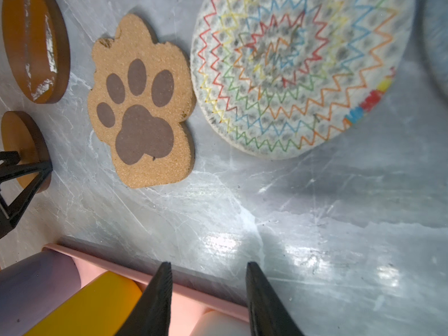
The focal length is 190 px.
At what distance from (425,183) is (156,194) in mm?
172

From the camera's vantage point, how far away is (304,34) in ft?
0.309

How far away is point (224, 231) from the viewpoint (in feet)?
0.487

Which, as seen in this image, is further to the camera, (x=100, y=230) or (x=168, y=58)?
(x=100, y=230)

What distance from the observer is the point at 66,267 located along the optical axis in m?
0.260

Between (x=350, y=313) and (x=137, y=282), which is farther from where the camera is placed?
(x=137, y=282)

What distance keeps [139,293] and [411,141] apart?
24.4 centimetres

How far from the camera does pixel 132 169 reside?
0.544 feet

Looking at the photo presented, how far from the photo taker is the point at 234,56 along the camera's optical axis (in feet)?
0.359

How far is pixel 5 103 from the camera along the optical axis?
25.7 centimetres

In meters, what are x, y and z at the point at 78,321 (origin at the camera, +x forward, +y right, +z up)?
(0.157, -0.123, -0.121)

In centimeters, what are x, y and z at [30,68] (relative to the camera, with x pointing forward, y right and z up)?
(19.1, -20.9, 10.1)

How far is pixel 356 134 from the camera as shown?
0.327 feet

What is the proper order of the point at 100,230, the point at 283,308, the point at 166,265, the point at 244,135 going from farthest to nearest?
the point at 100,230 > the point at 244,135 > the point at 166,265 > the point at 283,308

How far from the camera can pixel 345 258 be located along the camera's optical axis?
0.117 metres

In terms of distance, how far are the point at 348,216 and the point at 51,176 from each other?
333mm

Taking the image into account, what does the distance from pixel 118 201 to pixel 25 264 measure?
17.7 centimetres
